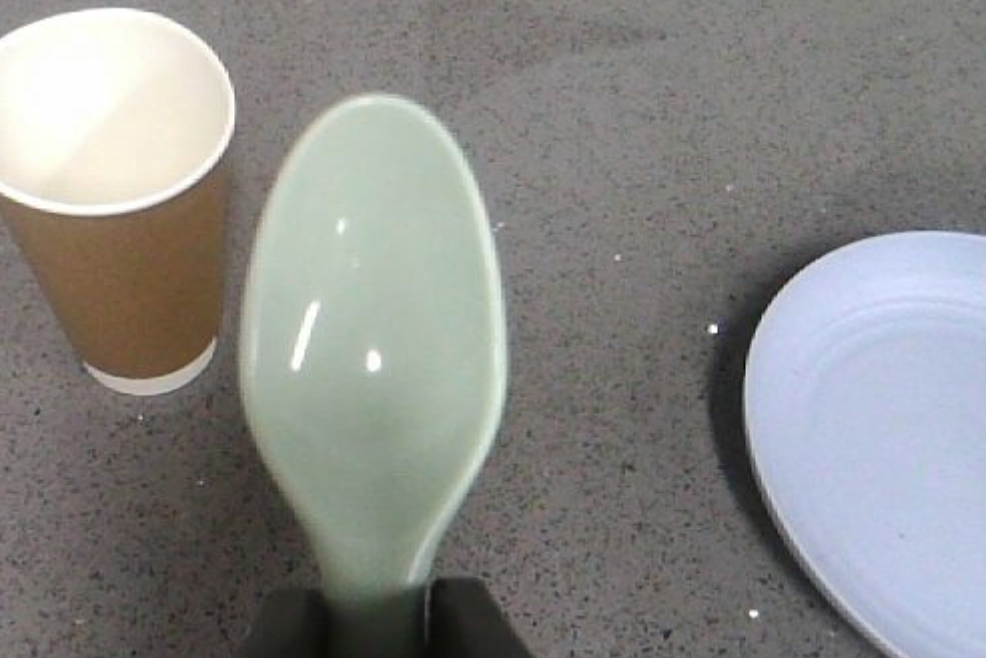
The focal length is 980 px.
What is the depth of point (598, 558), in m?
0.38
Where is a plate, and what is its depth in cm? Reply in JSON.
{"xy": [888, 374], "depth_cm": 42.6}
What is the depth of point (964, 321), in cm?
44.1
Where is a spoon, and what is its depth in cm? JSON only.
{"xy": [373, 360], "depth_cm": 12.5}
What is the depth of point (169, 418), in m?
0.40
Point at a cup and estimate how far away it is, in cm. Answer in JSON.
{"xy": [93, 119], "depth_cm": 35.6}
